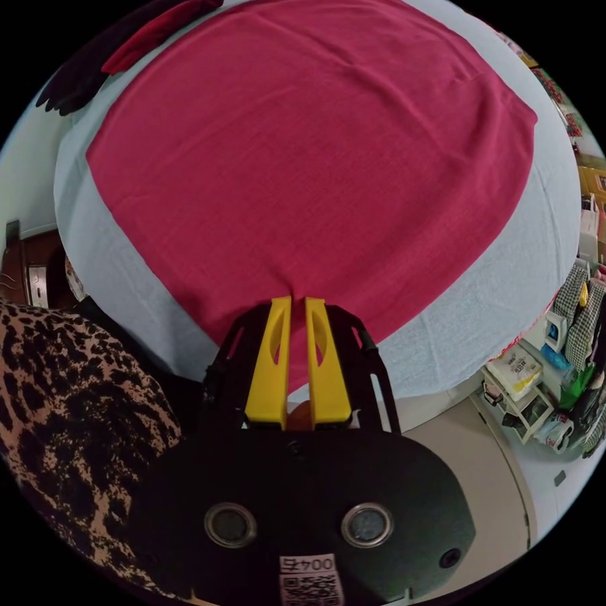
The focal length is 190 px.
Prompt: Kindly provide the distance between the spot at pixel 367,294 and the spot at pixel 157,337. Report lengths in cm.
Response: It's about 34.7 centimetres.

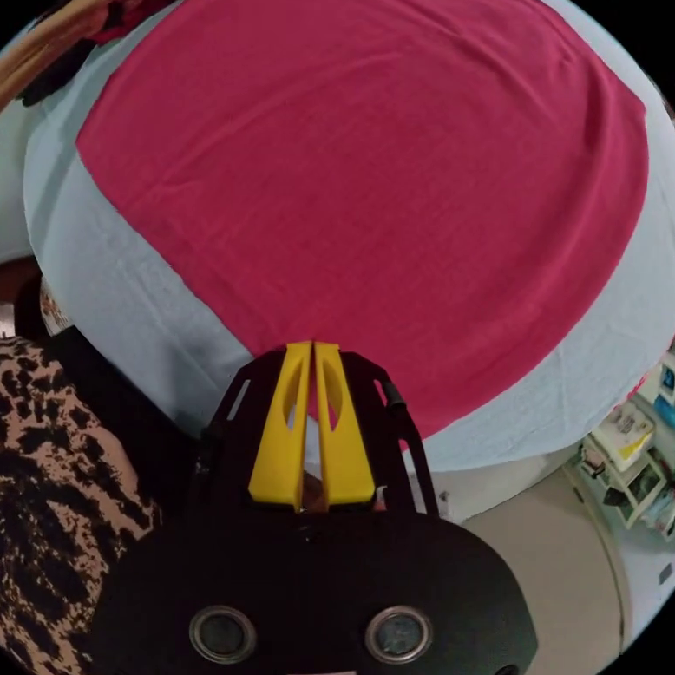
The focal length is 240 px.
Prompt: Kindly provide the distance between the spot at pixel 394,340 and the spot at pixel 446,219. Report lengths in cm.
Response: It's about 11.2 centimetres.

